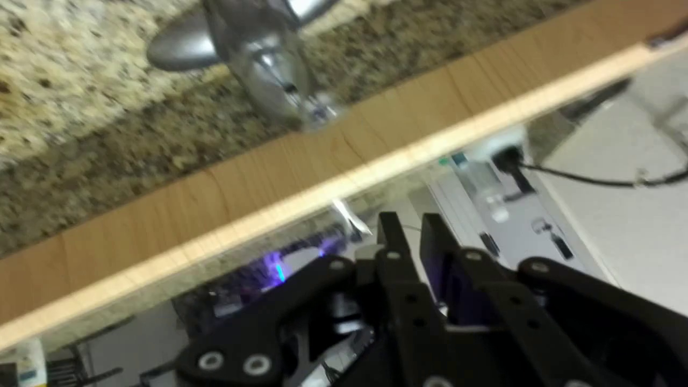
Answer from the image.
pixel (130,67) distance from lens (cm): 29.5
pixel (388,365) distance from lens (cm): 8.4
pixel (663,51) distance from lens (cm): 30.7
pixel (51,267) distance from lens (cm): 29.6
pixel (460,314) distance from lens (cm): 12.8
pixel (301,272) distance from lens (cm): 11.6
